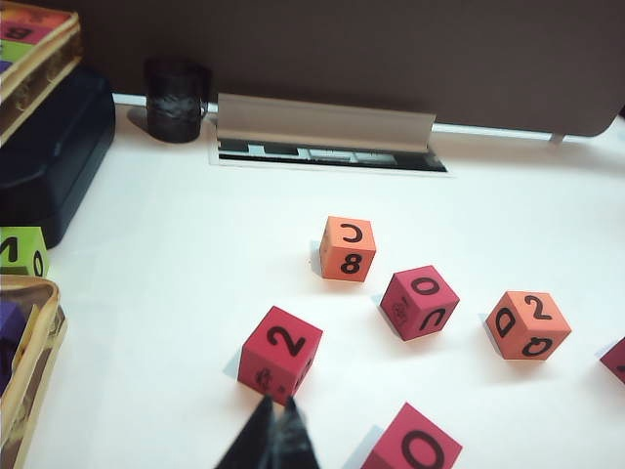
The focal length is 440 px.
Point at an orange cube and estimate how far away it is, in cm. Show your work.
Position in the image: (348, 244)
Edges: (343, 279), (351, 219)
Size in pixels = √((351 - 343)² + (279 - 219)²) = 61 px
Physical size ≈ 6.8 cm
Depth = focal length · physical size / size in pixels = 440 · 6.8 / 61 = 49.0 cm
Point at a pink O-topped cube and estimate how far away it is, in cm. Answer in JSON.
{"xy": [420, 302], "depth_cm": 42.8}
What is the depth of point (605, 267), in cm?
62.3
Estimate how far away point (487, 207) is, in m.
0.680
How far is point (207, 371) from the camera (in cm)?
38.5
